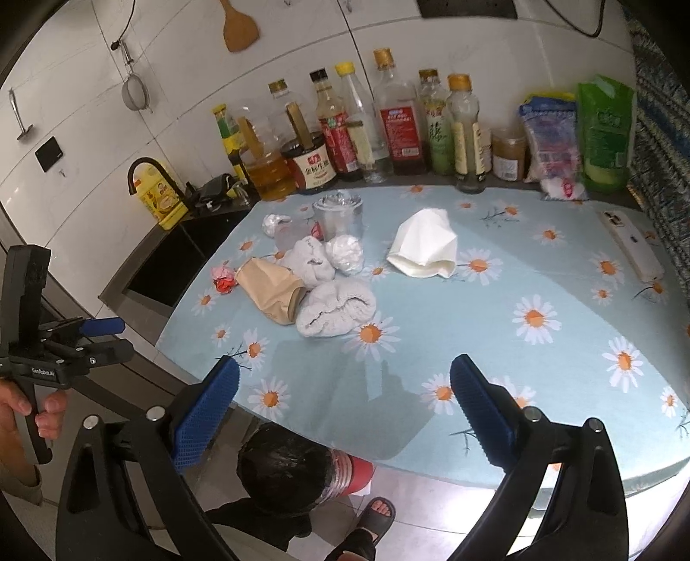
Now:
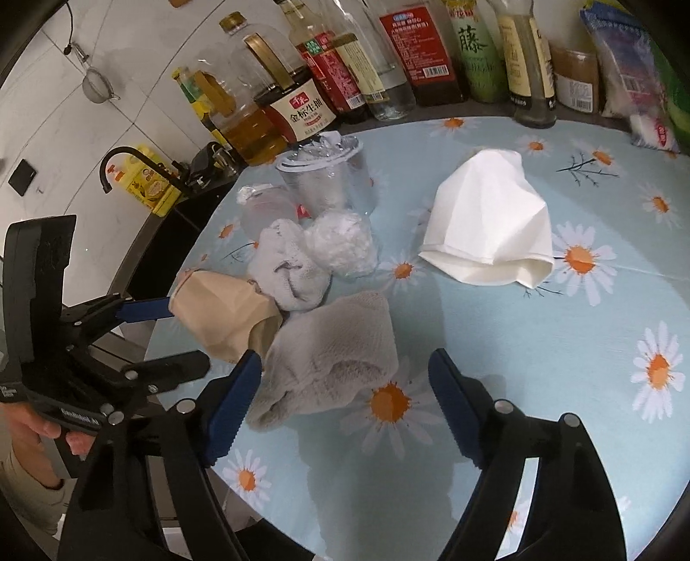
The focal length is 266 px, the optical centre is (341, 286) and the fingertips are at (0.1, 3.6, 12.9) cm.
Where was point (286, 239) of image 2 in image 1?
[313, 247]
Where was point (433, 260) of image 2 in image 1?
[394, 262]
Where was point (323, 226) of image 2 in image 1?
[339, 240]
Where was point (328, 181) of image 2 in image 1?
[340, 219]
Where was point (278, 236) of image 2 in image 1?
[309, 245]
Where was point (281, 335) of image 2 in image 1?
[315, 289]
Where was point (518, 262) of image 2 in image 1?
[438, 264]
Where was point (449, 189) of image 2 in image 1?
[404, 227]
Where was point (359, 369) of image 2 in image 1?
[359, 303]
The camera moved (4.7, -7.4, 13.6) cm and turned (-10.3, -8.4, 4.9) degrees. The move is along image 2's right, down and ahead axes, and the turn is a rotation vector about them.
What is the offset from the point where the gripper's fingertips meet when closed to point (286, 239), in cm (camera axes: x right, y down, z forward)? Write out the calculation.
Match in image 1: (313, 247)
Lens distortion: small
With the camera's turn undone = (313, 247) rotated by (10.3, 8.4, -4.9) degrees = (346, 198)
Shift in x = 346 - 286 = 60 px
Pixels from centre = 346 - 341 = 5 px
Depth = (focal length · move right - pixels from centre · move ahead) / shift = (266 · 4.7 - 5 · 13.6) / 60 = (1250.2 - 68) / 60 = 1182.2 / 60 = 19.7 cm
Right of the camera ≈ -4.3 cm
Down from the camera ≈ -3.5 cm
From the fingertips = (right, down, depth) - fingertips = (-4.3, -3.5, 19.7) - (0.1, 3.6, 12.9) = (-4.4, -7.1, 6.8) cm
Between the fingers? no
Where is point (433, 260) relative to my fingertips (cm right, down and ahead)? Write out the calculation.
Match in image 1: (394, 262)
Lens distortion: small
With the camera's turn undone = (394, 262) rotated by (10.3, 8.4, -4.9) degrees = (434, 204)
Shift in y = 204 - 260 = -56 px
Pixels from centre = 204 - 286 = -82 px
Depth = (focal length · move down - pixels from centre · move ahead) / shift = (266 · (-7.4) - (-82) · 13.6) / (-56) = (-1968.4 - (-1115.2)) / (-56) = -853.2 / (-56) = 15.2 cm
Right of the camera ≈ 5.5 cm
Down from the camera ≈ -1.5 cm
From the fingertips = (right, down, depth) - fingertips = (5.5, -1.5, 15.2) - (0.1, 3.6, 12.9) = (5.4, -5.1, 2.3) cm
Between the fingers? no
